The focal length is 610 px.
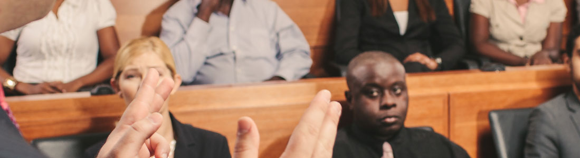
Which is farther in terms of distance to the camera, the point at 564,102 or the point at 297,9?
the point at 297,9

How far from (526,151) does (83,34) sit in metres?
1.94

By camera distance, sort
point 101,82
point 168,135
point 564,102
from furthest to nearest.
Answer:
point 101,82
point 564,102
point 168,135

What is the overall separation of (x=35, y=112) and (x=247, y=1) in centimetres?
125

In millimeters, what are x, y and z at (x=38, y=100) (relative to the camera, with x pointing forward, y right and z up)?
(1928, -768, -66)

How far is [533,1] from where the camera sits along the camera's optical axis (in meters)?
3.16

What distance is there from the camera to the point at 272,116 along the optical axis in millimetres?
2009

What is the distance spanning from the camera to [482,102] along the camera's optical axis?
2.18 meters

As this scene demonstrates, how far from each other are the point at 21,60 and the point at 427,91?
1.75 metres

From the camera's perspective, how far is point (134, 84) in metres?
1.79

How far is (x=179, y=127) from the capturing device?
1717 mm

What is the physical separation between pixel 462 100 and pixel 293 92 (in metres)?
0.62

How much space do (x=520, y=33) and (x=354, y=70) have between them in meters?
1.64

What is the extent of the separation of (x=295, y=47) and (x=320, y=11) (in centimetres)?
67

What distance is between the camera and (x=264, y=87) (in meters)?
2.04

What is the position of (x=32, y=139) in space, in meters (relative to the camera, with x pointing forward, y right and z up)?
(1.87, -0.76, -0.18)

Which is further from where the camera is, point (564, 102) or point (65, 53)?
point (65, 53)

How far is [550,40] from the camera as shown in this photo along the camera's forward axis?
3.17 metres

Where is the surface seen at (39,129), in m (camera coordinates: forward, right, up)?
(1.92, -0.76, -0.16)

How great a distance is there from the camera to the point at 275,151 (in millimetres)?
1983

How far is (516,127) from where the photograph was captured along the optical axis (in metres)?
2.05

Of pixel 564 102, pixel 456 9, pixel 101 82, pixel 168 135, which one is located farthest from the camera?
pixel 456 9
